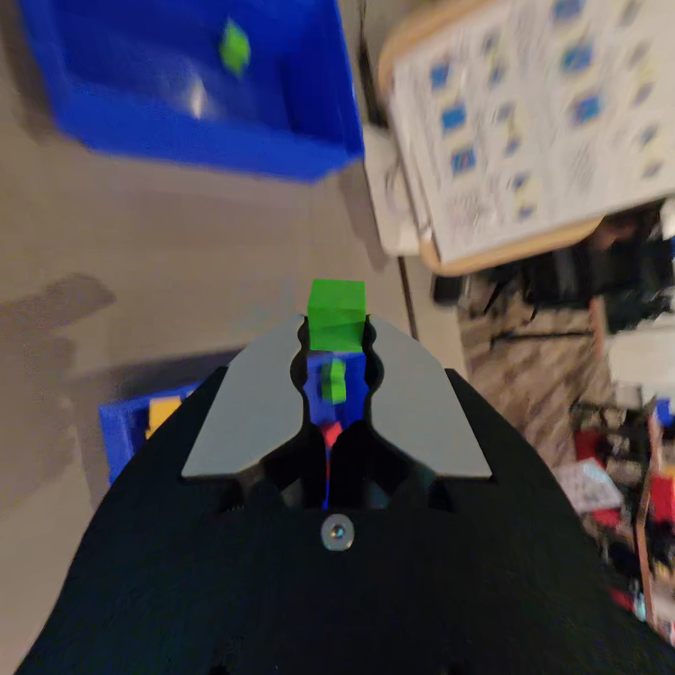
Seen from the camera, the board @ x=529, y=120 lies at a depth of 0.37 m.
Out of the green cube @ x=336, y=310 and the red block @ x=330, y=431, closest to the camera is the green cube.
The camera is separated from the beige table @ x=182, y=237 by 0.31 m.
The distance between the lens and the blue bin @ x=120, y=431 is 0.23 m.
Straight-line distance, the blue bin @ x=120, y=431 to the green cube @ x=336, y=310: 0.23 m.
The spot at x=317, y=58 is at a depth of 0.37 m.
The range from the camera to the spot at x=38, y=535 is 0.23 m.
